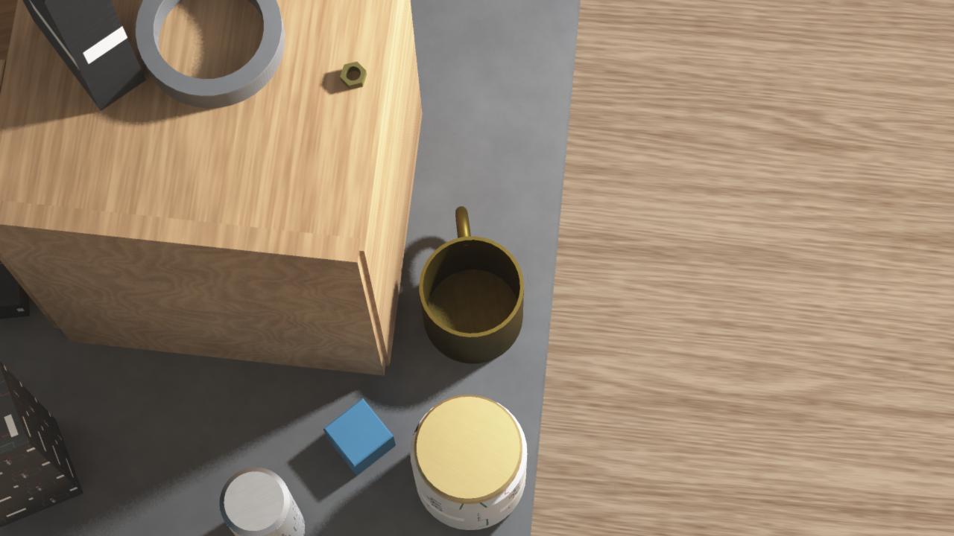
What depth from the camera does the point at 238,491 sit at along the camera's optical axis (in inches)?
63.12

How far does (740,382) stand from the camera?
254.3 centimetres

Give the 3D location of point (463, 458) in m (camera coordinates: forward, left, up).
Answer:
(1.622, 0.010, -0.145)

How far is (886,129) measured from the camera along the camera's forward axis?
2629mm

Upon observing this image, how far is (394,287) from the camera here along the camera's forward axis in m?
1.73

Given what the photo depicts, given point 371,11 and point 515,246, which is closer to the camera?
point 371,11

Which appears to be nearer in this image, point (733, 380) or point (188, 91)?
point (188, 91)

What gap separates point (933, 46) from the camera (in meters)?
2.66

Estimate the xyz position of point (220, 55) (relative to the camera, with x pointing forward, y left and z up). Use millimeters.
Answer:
(1487, 178, 148)

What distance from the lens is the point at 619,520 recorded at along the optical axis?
249.9 centimetres

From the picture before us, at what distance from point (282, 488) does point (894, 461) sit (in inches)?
43.76

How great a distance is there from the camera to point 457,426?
162.9 cm

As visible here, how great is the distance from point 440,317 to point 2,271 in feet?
1.18

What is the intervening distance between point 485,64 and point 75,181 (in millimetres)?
484

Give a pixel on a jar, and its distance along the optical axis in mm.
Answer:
(469, 461), 1621 mm

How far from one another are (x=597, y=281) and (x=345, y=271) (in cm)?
113.6

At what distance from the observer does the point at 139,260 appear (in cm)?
150.3

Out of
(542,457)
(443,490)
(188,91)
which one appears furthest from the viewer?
(542,457)
